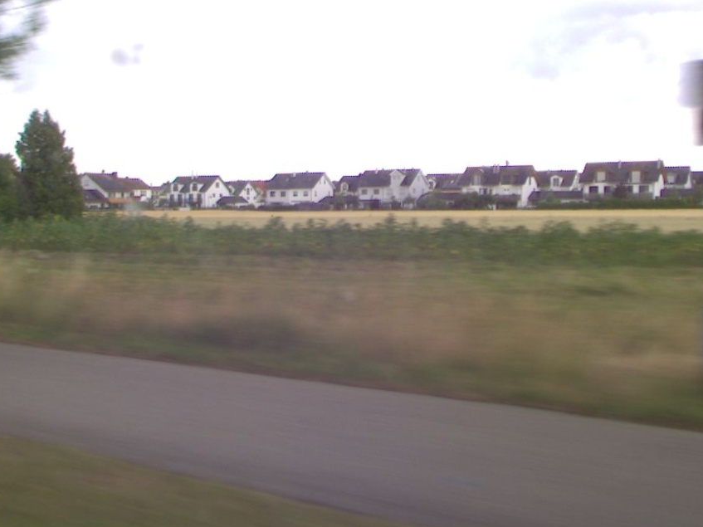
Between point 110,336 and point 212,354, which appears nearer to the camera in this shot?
point 212,354

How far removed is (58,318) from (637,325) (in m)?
7.36

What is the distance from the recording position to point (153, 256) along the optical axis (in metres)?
28.0

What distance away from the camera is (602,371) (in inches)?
282

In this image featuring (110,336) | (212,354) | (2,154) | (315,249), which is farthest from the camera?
(2,154)

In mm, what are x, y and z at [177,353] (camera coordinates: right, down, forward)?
(-1936, 947, 9007)

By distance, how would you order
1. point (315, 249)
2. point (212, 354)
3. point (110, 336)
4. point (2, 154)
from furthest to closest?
point (2, 154) > point (315, 249) > point (110, 336) > point (212, 354)

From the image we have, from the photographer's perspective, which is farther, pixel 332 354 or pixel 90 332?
pixel 90 332

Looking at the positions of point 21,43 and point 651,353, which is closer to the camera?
point 651,353

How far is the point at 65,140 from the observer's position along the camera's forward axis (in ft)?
161

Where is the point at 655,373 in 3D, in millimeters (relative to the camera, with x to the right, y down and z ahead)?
(2765, 963, 7608)

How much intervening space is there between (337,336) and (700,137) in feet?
12.9

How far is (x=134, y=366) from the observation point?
28.2 feet

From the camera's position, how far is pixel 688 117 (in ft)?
22.8

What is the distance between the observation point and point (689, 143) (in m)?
6.98

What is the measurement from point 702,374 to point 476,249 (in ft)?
64.2

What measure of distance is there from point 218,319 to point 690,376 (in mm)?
5080

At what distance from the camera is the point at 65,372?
8.33m

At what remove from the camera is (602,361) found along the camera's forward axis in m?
7.46

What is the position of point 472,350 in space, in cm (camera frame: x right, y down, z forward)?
(115, 79, 785)

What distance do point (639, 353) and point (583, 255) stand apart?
14138 millimetres

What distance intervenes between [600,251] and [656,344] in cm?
1733

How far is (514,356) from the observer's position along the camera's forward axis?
7437 millimetres
